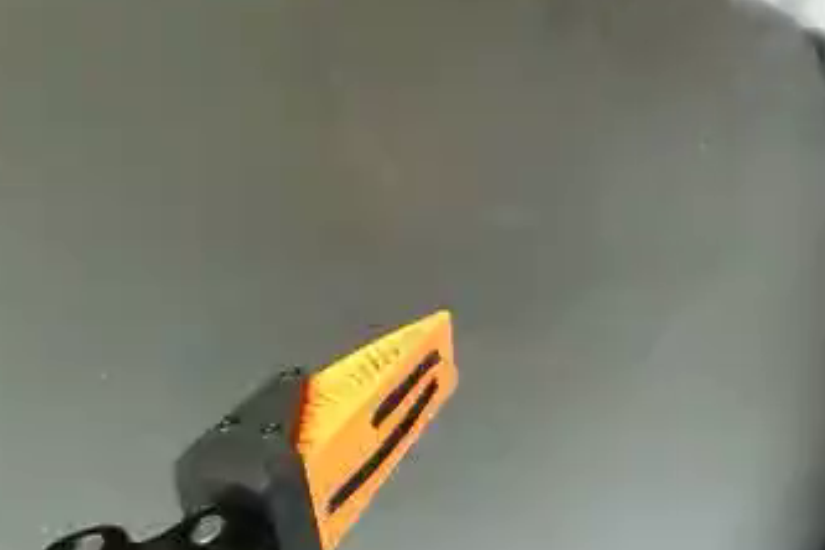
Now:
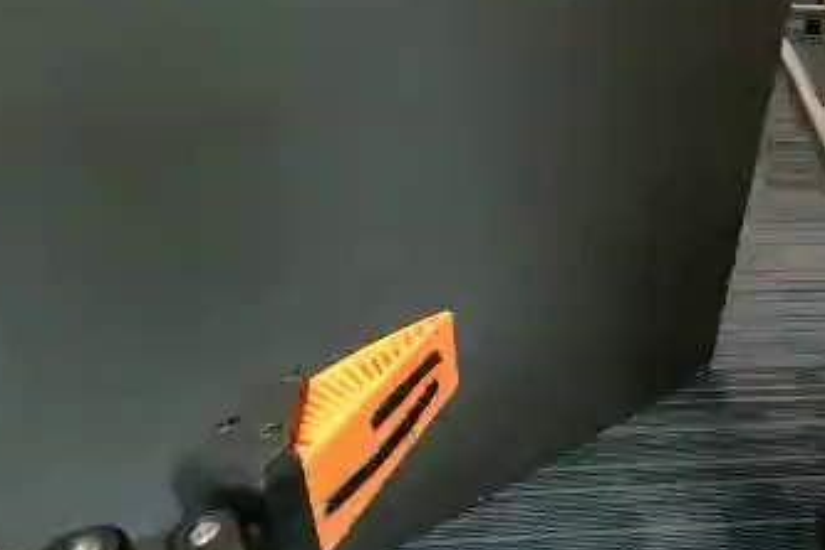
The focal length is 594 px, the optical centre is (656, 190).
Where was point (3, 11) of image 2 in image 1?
out of view
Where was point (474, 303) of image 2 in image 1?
hidden
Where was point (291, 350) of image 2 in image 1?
out of view
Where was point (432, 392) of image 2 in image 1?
on the gripper
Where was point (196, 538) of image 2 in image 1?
on the gripper
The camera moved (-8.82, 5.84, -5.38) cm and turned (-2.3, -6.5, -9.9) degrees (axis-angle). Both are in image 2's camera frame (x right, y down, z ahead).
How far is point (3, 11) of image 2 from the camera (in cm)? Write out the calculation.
In image 1: out of view, so can't triangulate
Estimated depth: about 32.1 cm
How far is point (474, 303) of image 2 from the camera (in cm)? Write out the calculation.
In image 1: hidden, so can't triangulate
Estimated depth: about 68.4 cm
